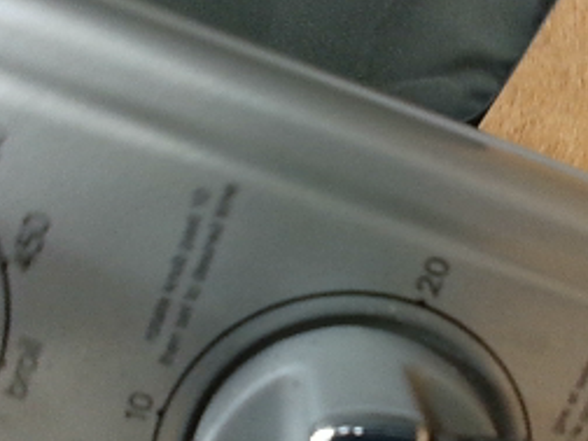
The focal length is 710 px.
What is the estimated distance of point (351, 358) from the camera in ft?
0.244

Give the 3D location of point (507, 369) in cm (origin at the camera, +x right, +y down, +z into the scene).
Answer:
(2.4, 1.7, 8.0)

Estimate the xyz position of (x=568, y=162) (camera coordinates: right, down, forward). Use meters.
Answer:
(0.101, -0.021, 0.262)

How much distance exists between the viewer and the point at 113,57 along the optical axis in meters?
0.070

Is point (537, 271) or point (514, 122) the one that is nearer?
point (537, 271)

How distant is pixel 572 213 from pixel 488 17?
27.4cm

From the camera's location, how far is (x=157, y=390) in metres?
0.078

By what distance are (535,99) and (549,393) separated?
0.241 metres

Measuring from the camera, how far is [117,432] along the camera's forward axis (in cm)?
7.9

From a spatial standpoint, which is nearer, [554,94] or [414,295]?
[414,295]

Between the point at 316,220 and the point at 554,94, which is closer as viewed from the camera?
the point at 316,220

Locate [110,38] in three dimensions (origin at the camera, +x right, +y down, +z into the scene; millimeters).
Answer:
(-18, -18, 71)

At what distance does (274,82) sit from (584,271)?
3.9cm

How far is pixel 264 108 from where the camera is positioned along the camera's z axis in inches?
2.83

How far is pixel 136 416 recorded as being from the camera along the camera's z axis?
7.9 centimetres

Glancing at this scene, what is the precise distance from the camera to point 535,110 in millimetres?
296

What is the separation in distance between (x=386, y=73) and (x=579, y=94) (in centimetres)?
10.3

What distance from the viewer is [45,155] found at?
72mm

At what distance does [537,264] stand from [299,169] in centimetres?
2.8

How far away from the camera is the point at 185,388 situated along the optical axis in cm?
7.8

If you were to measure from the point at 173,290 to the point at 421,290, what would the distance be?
2.6cm
